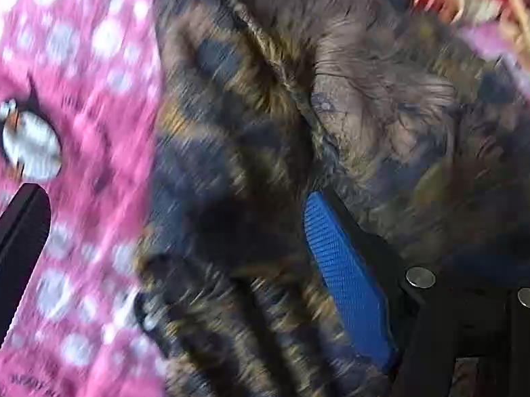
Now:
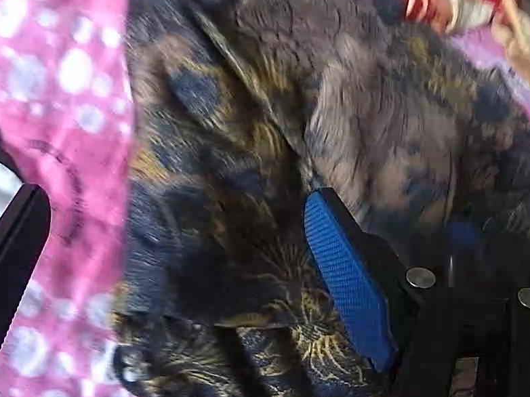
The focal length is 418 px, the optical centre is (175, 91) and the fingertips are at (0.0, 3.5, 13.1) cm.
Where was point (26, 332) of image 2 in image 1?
[53, 274]
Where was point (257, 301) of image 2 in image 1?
[271, 254]
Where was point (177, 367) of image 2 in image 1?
[195, 313]
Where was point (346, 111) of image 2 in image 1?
[355, 82]
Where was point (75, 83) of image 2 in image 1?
[107, 49]
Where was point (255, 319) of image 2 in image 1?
[270, 271]
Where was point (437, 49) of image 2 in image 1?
[443, 36]
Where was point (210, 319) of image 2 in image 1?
[227, 268]
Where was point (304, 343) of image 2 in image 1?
[316, 300]
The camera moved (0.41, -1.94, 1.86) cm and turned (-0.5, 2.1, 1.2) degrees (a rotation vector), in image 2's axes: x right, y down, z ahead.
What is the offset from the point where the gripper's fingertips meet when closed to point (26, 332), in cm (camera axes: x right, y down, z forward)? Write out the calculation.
In image 1: (53, 274)
Lens distortion: too large to triangulate
Estimated depth ≈ 14.1 cm
Right of the camera ≈ -6.0 cm
Down from the camera ≈ 9.8 cm
Offset = (right, down, depth) − fingertips = (-6.0, 9.8, 14.1) − (0.0, 3.5, 13.1) = (-6.0, 6.3, 1.0) cm
Would closing now pinch that exact spot? no
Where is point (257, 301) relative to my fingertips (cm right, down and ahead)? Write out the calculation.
In image 1: (271, 254)
Lens distortion: too large to triangulate
Estimated depth ≈ 16.7 cm
Right of the camera ≈ 3.7 cm
Down from the camera ≈ 9.4 cm
Offset = (right, down, depth) − fingertips = (3.7, 9.4, 16.7) − (0.0, 3.5, 13.1) = (3.7, 5.9, 3.6) cm
Would closing now pinch that exact spot? no
